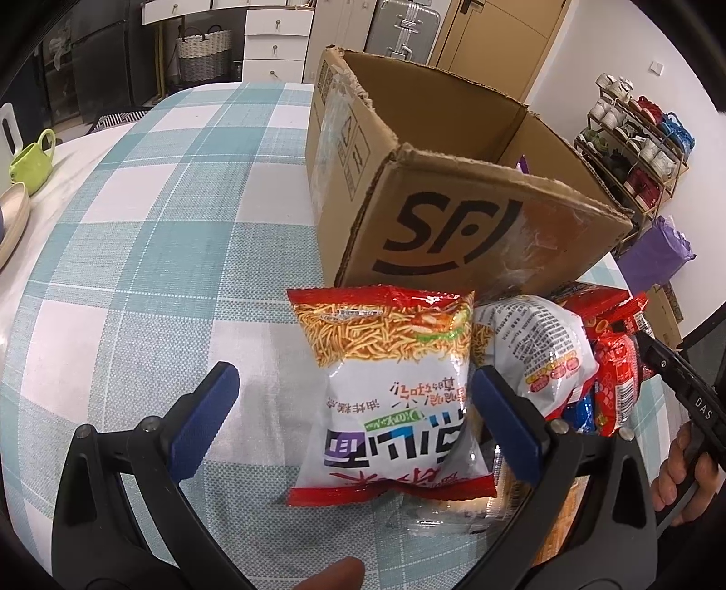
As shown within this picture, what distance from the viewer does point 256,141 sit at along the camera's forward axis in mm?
296

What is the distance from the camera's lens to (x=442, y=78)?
0.216 meters

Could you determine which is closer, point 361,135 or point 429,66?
point 361,135

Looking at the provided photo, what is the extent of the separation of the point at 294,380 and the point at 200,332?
71mm

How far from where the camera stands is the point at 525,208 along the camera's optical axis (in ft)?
0.353

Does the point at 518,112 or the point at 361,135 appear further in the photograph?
the point at 518,112

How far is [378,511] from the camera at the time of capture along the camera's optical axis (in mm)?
126

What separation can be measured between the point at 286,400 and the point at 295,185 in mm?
199

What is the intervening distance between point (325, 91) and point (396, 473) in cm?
23.8

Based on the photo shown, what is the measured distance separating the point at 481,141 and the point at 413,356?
0.293 metres

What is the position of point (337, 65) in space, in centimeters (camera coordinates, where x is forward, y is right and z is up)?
(13.9, -1.0, 14.0)

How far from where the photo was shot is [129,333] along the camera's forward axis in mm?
152

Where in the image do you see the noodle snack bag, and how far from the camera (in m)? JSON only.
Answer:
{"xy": [390, 390], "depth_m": 0.110}

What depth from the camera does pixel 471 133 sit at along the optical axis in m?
0.273

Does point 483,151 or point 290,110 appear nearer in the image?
point 483,151

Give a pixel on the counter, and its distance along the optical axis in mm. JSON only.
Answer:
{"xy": [136, 254], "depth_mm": 183}

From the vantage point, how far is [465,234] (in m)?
0.121

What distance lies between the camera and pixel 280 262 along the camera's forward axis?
209 mm

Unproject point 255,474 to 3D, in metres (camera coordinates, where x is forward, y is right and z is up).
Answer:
(0.126, -0.056, -0.109)
